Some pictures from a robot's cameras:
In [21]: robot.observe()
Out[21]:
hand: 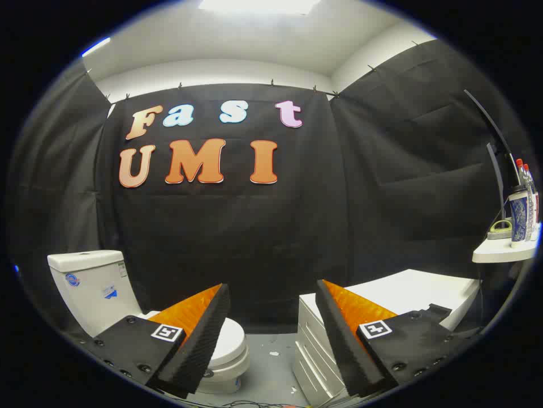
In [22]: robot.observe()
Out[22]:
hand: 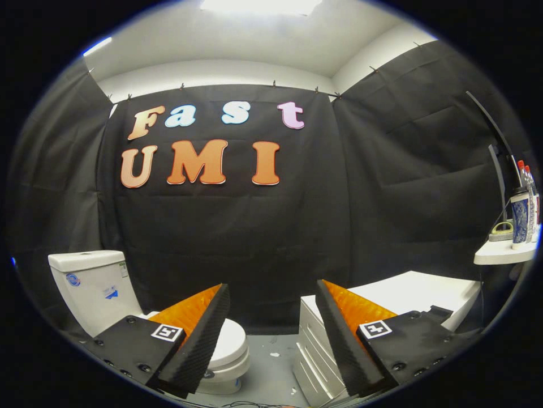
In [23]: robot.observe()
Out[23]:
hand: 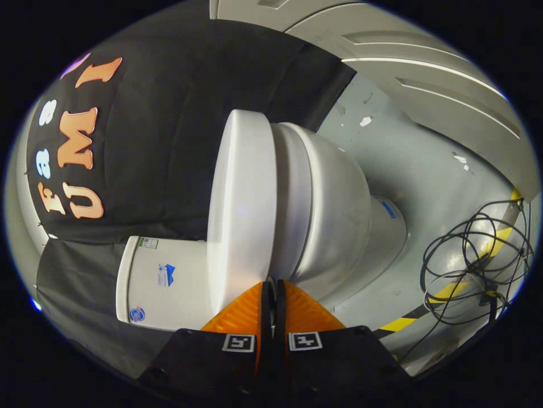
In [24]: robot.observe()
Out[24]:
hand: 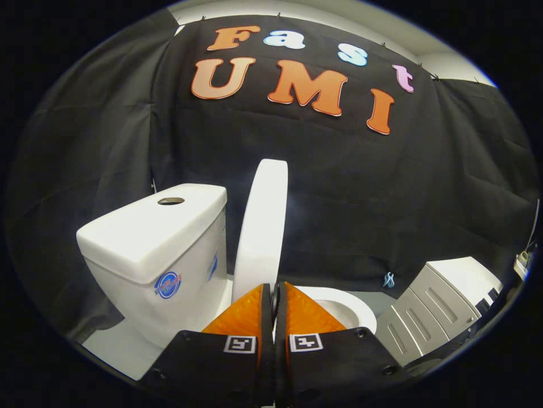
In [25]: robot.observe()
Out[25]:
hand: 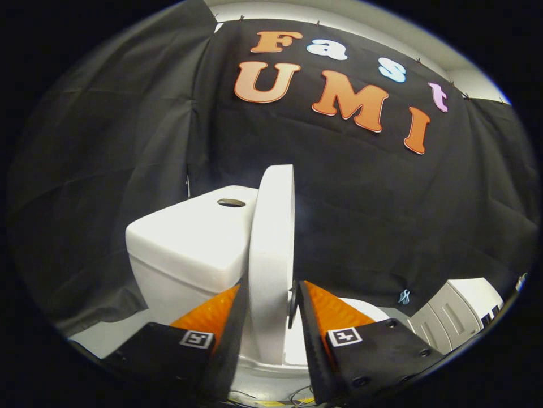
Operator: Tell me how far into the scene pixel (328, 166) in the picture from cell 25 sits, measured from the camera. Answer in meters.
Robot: I'd estimate 0.983 metres.
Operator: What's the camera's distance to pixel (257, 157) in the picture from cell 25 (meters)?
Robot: It's about 1.054 metres away.
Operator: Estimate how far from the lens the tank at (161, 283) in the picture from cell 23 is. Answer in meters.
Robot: The depth is 0.408 metres.
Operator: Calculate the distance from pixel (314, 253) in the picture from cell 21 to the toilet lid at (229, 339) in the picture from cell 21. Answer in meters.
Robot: It comes to 0.911 metres.
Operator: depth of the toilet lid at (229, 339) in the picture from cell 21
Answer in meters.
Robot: Close to 0.482 metres.
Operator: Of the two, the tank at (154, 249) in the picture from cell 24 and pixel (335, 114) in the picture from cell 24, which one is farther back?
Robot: Probably pixel (335, 114) in the picture from cell 24.
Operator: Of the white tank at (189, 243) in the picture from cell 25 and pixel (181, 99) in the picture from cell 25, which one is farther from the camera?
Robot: Pixel (181, 99) in the picture from cell 25 lies farther out.
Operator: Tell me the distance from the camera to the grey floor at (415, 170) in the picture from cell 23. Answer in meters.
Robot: That's 0.512 metres.
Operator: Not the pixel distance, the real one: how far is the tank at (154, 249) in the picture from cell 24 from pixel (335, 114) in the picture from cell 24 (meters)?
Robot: Estimated: 1.087 metres.
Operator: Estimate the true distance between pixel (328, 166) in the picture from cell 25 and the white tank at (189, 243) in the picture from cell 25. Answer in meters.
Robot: Looks like 0.960 metres.
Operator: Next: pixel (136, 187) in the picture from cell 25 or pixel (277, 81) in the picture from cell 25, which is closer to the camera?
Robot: pixel (136, 187) in the picture from cell 25
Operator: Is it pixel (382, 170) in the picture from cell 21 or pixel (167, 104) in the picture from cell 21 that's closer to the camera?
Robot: Looks like pixel (382, 170) in the picture from cell 21.
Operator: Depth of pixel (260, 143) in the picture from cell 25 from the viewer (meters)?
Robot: Somewhere near 1.019 metres.
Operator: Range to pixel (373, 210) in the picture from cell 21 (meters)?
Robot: 1.084 metres from the camera.
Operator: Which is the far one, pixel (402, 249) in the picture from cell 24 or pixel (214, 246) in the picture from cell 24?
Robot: Pixel (402, 249) in the picture from cell 24.
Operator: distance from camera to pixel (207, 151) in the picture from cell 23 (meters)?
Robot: 1.012 metres from the camera.
